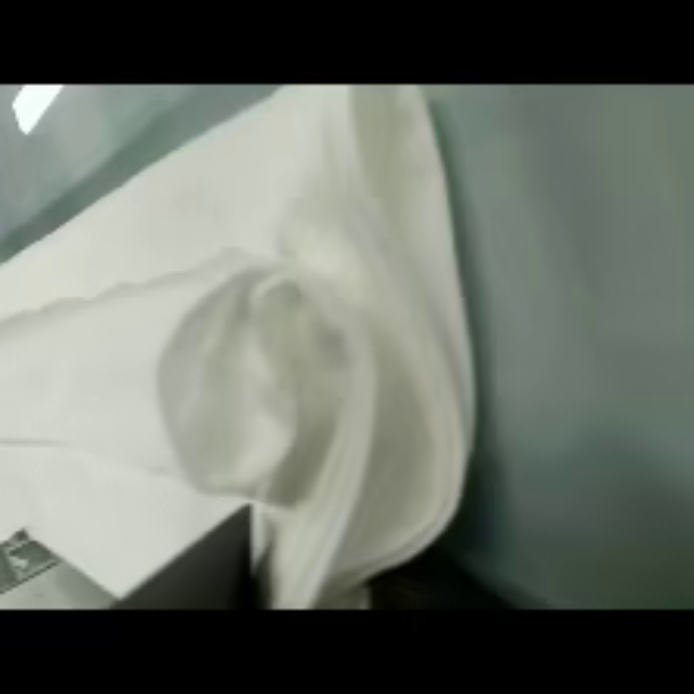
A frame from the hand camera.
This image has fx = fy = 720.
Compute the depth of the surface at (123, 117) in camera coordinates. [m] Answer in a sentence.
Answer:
The range from the camera to the surface at (123, 117) is 0.20 m.
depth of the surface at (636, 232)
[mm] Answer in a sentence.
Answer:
The surface at (636, 232) appears at a camera distance of 104 mm.
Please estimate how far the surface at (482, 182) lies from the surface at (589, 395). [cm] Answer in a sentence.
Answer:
The Euclidean distance from the surface at (482, 182) to the surface at (589, 395) measures 4 cm.
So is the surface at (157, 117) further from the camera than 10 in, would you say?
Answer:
no
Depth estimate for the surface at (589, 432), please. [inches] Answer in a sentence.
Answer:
From the viewpoint of this photo, the surface at (589, 432) is 5 in away.
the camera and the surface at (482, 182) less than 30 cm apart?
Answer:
yes
